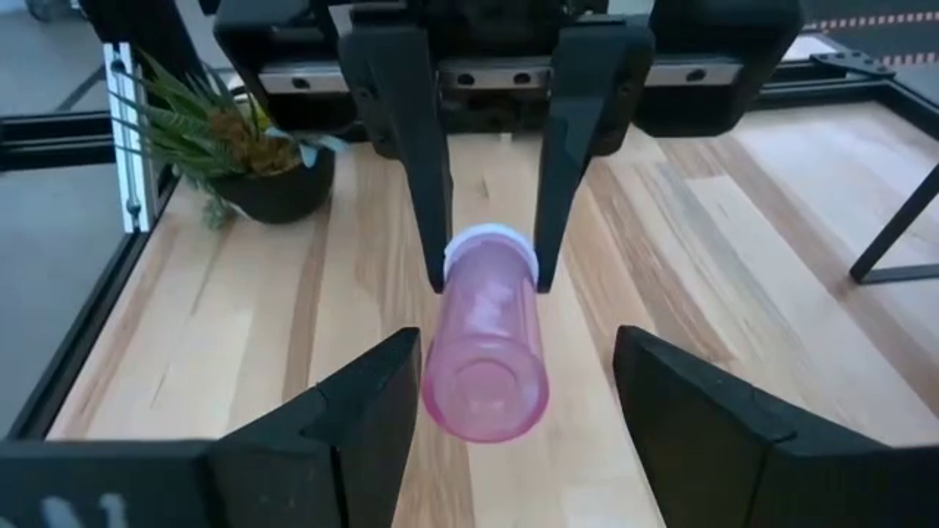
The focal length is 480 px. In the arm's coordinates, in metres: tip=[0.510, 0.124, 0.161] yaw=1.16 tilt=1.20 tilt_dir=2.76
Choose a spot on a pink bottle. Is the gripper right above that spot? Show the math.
Pink bottle: at (484, 390)
Going straight down, the gripper lands at: (522, 347)
Error right in the picture ~ -0.008 m
Error up in the picture ~ -0.019 m
Picture right, in the arm's axes = (cos(yaw), sin(yaw)) = (cos(1.16), sin(1.16)) = (0.399, 0.917)
Picture up, in the arm's axes = (-sin(yaw), cos(yaw)) = (-0.917, 0.399)
Move = error right * picture right + error up * picture up = -0.008 * (0.399, 0.917) + (-0.019) * (-0.917, 0.399) = (0.014, -0.015) m
New position = tip + move = (0.510, 0.124) + (0.014, -0.015) = (0.524, 0.109) m
Length of the move = sqrt(0.014**2 + (-0.015)**2) = 0.021 m
Lined up (within 0.02 m)? 0.021 >= 0.02, so no
